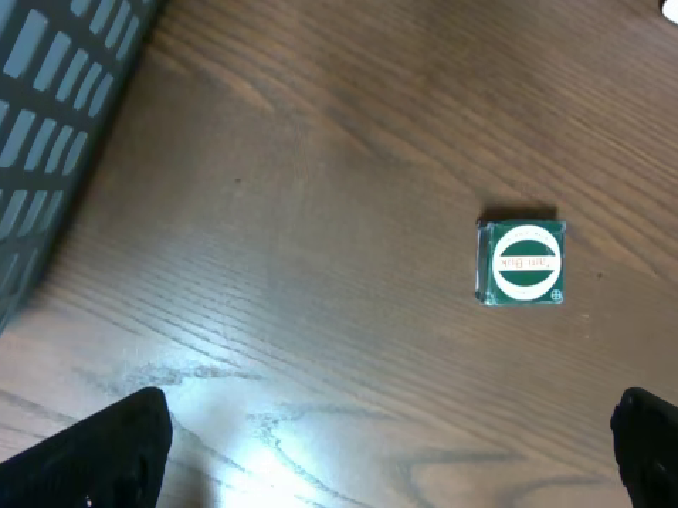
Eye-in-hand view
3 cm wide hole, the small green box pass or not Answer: No.
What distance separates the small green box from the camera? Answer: About 34.2 cm.
